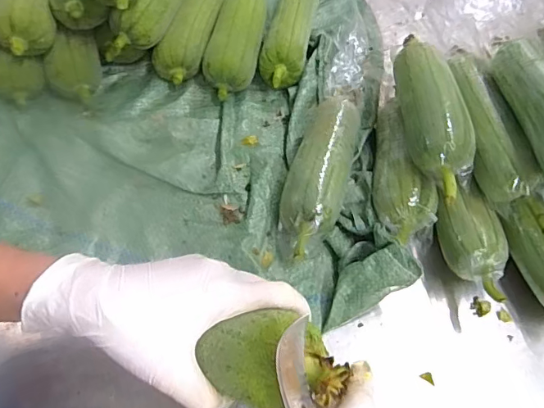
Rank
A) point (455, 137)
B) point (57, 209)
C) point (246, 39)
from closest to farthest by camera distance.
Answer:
1. point (455, 137)
2. point (57, 209)
3. point (246, 39)

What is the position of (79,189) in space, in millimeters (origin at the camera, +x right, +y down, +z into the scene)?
(-222, -17, 538)

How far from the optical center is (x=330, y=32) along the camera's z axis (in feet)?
2.169

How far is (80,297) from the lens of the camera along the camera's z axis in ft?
0.887

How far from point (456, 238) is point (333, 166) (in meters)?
0.146

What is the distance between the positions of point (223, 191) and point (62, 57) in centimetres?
26.4

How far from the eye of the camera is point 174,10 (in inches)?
22.78

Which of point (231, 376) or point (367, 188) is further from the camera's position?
point (367, 188)

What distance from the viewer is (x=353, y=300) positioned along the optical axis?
1.521 ft

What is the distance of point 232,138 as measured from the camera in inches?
22.46

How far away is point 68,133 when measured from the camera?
0.555 meters

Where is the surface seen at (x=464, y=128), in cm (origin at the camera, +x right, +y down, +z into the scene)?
(19.4, -7.6, 46.0)

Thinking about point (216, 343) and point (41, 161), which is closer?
point (216, 343)

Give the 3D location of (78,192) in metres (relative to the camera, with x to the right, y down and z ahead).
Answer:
(-0.223, -0.014, 0.537)

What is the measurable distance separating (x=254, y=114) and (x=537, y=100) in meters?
0.321

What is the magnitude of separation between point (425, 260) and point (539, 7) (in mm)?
356

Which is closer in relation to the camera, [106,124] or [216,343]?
[216,343]

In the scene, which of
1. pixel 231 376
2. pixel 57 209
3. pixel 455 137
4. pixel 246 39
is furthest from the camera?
pixel 246 39

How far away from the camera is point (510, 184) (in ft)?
1.443

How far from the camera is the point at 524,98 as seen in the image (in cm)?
44.1

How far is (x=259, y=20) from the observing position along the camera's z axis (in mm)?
613

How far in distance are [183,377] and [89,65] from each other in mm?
449

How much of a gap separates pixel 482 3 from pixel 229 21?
1.093 ft
